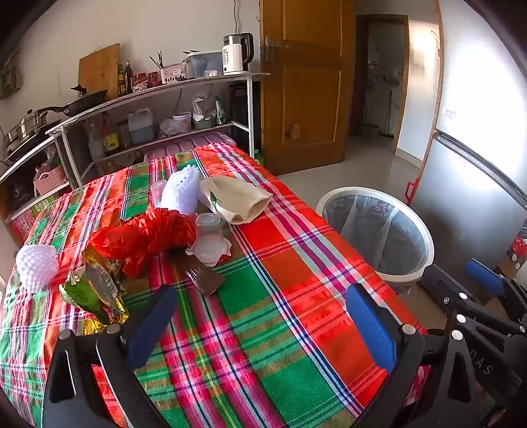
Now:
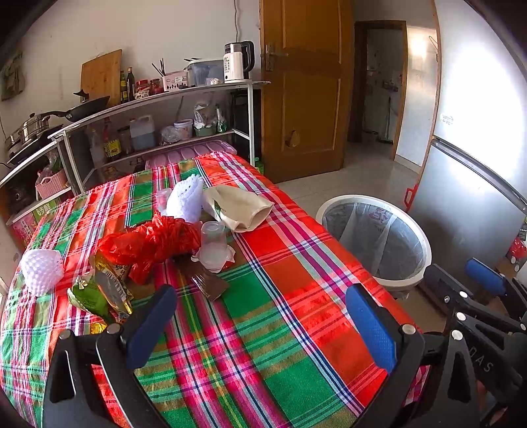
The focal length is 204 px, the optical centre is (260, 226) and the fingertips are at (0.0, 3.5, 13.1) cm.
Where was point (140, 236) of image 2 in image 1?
[133, 229]
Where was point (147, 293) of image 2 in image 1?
[141, 288]
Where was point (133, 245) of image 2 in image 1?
[126, 239]
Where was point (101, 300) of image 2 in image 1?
[93, 295]
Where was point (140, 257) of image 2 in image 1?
[133, 251]
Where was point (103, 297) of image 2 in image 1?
[94, 293]
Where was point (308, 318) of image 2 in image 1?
[307, 315]
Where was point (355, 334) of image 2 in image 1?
[356, 333]
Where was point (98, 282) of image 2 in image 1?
[88, 278]
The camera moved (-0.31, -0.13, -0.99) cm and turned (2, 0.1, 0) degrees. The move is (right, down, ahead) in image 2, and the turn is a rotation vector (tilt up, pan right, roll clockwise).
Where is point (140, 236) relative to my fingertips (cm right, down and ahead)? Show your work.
In image 1: (133, 229)
Lens distortion: too large to triangulate
Estimated depth ≈ 17.7 cm
Right of the camera ≈ -12.0 cm
Down from the camera ≈ 1.0 cm
From the fingertips = (right, down, depth) - fingertips = (-12.0, 1.0, 17.7) - (0.0, 3.5, 13.1) = (-12.0, -2.5, 4.6) cm
If I closed now, would that point be between the fingertips? no
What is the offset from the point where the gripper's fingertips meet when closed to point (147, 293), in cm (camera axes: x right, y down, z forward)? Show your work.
In image 1: (141, 288)
Lens distortion: too large to triangulate
Estimated depth ≈ 18.5 cm
Right of the camera ≈ -12.1 cm
Down from the camera ≈ 7.2 cm
From the fingertips = (right, down, depth) - fingertips = (-12.1, 7.2, 18.5) - (0.0, 3.5, 13.1) = (-12.1, 3.7, 5.4) cm
If I closed now, would that point be between the fingertips? no
